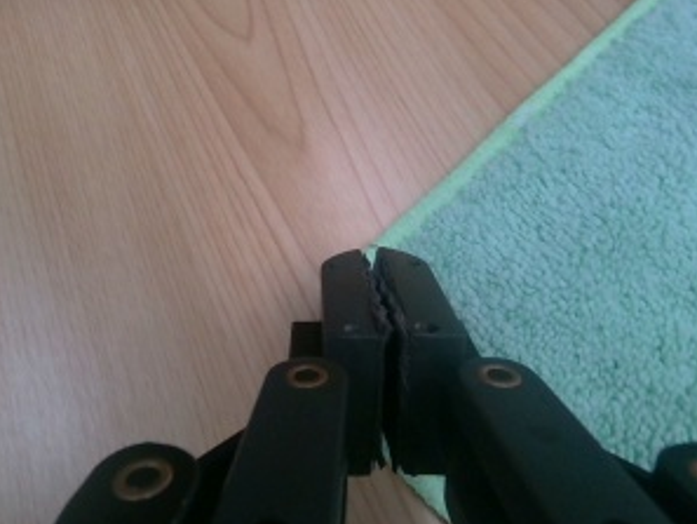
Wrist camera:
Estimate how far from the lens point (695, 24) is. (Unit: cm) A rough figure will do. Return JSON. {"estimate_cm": 15}
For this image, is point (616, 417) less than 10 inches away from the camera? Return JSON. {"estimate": true}
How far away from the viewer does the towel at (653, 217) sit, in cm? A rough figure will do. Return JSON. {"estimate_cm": 13}
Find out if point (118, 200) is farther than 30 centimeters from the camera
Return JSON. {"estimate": false}
